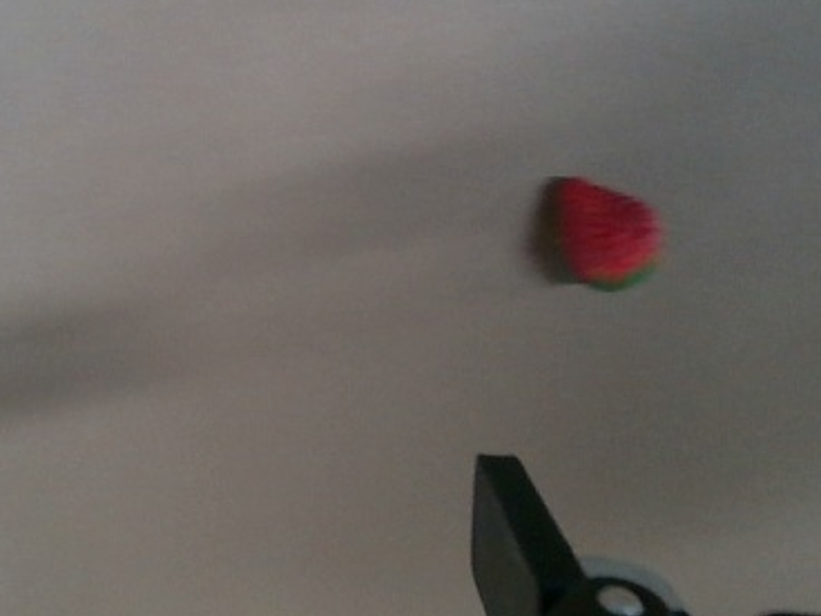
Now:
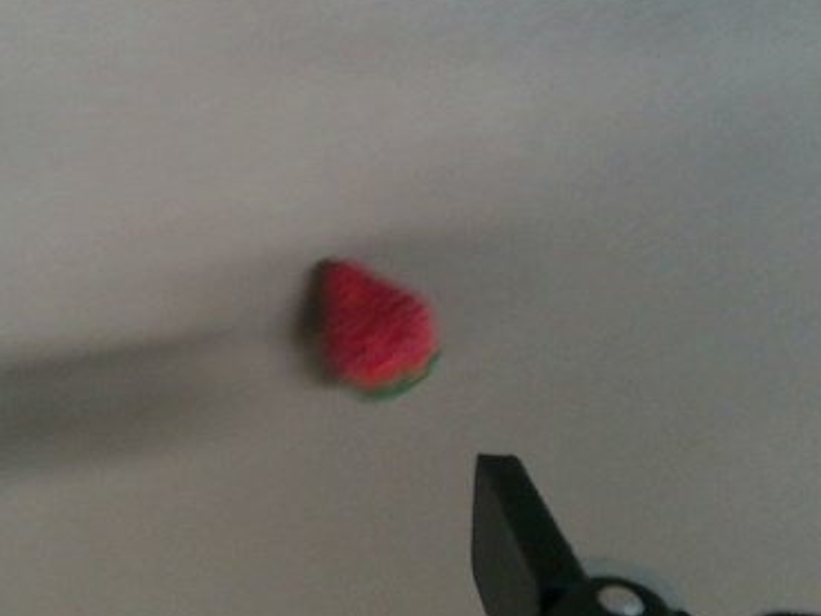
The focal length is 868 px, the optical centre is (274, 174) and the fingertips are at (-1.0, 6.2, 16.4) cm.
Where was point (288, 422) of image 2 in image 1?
[533, 314]
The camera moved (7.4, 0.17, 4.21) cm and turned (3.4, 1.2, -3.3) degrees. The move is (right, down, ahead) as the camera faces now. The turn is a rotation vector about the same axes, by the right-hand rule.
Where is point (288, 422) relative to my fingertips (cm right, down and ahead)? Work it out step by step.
Same point in image 1: (533, 314)
Lens distortion: small
Corrected for the turn = (533, 314) rotated by (-3.4, -1.2, 3.3) degrees = (506, 381)
Disparity in x = 506 - 288 = 218 px
Pixels from centre = 506 - 274 = 232 px
Depth = (focal length · move right - pixels from centre · move ahead) / disparity = (868 · 7.4 - 232 · 4.21) / 218 = (6423.2 - 976.72) / 218 = 5446.48 / 218 = 25.0 cm
Right of the camera = (x - centre x) · depth / focal length = (288 - 274) · 25.0 / 868 = 0.4 cm
Down from the camera = (y - centre y) · depth / focal length = (422 - 174) · 25.0 / 868 = 7.1 cm
From the fingertips = (right, down, depth) - fingertips = (0.4, 7.1, 25.0) - (-1.0, 6.2, 16.4) = (1.4, 0.9, 8.6) cm
Is that point where the fingertips would close? no
